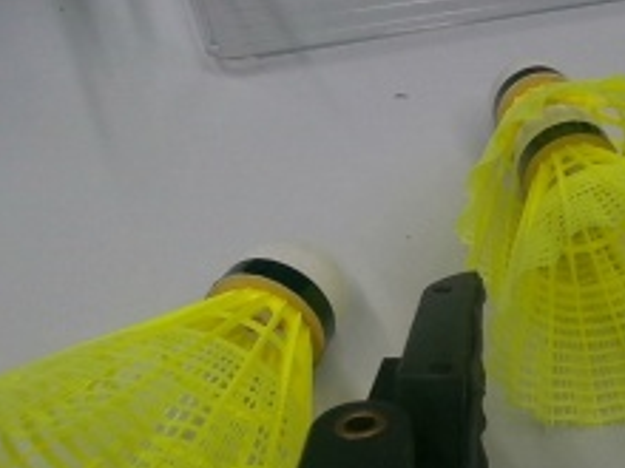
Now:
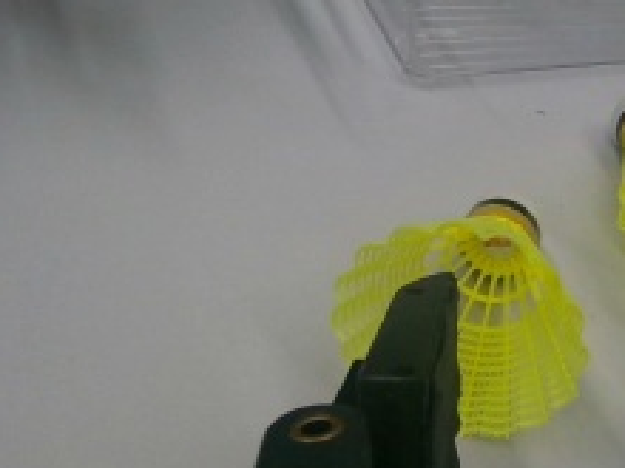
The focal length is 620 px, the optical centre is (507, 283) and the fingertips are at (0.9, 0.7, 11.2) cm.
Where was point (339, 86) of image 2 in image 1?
[113, 82]
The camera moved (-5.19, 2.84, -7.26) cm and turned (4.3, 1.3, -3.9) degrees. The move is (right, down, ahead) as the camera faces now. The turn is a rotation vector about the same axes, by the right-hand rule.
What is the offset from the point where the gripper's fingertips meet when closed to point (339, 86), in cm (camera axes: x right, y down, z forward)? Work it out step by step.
Match in image 1: (113, 82)
Lens distortion: small
Without the rotation = (113, 82) rotated by (-4.3, -1.3, 3.9) degrees = (115, 103)
Parallax in x = 115 - 339 = -224 px
Pixels from centre = 115 - 507 = -392 px
Depth = (focal length · move right - pixels from centre · move ahead) / parallax = (620 · (-5.19) - (-392) · (-7.26)) / (-224) = (-3217.8 - 2845.92) / (-224) = -6063.72 / (-224) = 27.1 cm
Right of the camera = (x - centre x) · depth / focal length = (339 - 507) · 27.1 / 620 = -7.3 cm
Down from the camera = (y - centre y) · depth / focal length = (86 - 283) · 27.1 / 620 = -8.6 cm
Offset = (right, down, depth) - fingertips = (-7.3, -8.6, 27.1) - (0.9, 0.7, 11.2) = (-8.2, -9.3, 15.9) cm
Is that point where the fingertips would close? no
